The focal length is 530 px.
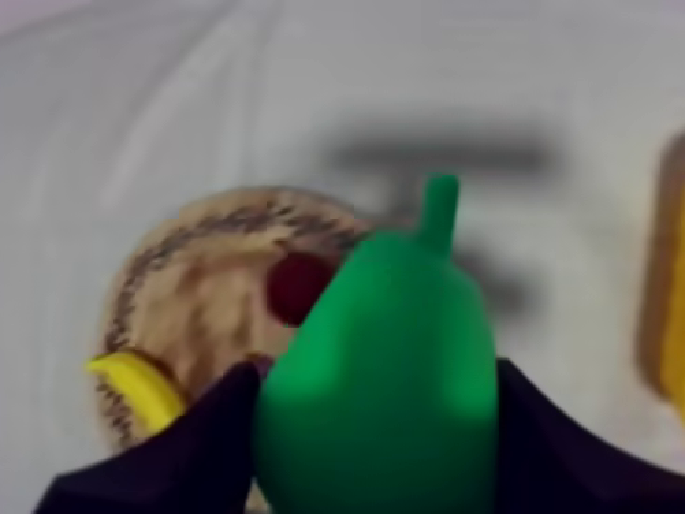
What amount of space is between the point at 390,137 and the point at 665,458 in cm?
32.9

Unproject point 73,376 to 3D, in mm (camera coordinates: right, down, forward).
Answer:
(-254, 110, 444)

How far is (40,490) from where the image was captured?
453mm

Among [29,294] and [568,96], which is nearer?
[568,96]

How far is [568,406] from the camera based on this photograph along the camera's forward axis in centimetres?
35.3

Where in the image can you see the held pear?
(383, 371)

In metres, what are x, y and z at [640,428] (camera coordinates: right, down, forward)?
(0.222, 0.131, 0.340)

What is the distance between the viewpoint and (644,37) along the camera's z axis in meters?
0.351

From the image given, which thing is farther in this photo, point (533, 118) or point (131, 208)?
point (131, 208)

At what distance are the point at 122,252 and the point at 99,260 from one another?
28 millimetres

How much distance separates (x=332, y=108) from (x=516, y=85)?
5.55 inches

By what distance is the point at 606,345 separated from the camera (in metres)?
0.349

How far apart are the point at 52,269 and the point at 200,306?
0.170 m

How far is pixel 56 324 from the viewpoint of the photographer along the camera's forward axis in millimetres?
449

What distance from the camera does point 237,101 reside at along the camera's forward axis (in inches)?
16.39

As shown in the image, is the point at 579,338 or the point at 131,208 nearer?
the point at 579,338

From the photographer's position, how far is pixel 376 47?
0.394 metres

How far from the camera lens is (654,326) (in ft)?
1.124
